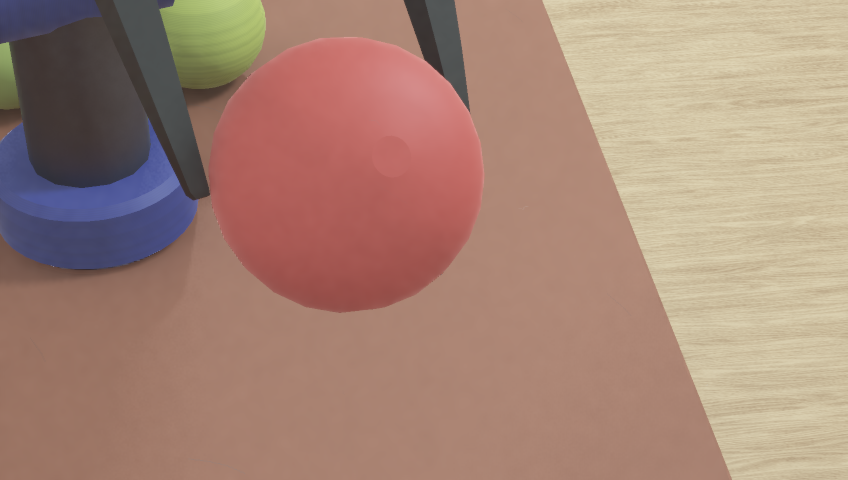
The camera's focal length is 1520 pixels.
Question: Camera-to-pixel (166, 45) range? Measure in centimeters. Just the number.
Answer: 37.0

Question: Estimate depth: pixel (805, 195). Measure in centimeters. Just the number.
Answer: 190.4

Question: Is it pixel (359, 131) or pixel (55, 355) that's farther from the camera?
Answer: pixel (55, 355)

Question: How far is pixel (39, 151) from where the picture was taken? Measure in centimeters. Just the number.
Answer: 67.6

